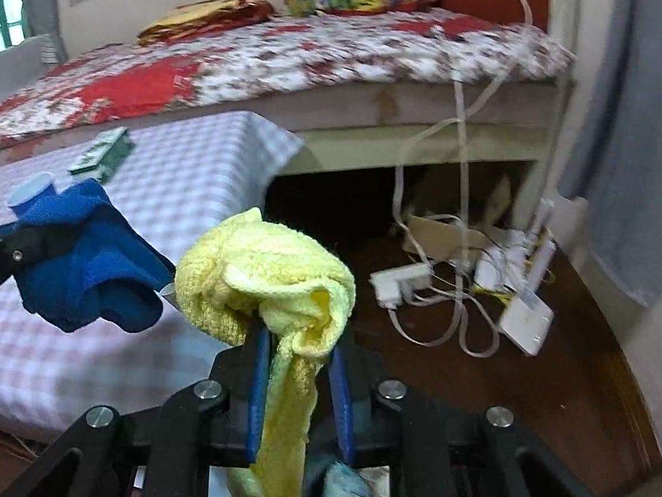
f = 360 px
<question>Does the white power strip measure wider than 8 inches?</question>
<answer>nope</answer>
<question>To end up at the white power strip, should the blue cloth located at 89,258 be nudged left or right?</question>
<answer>right</answer>
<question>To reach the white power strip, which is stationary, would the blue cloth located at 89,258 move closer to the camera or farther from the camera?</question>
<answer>farther</answer>
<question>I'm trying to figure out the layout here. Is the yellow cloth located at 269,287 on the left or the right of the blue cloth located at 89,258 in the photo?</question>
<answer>right</answer>
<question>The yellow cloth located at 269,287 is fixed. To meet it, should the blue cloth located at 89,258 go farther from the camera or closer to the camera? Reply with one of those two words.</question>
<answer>closer</answer>
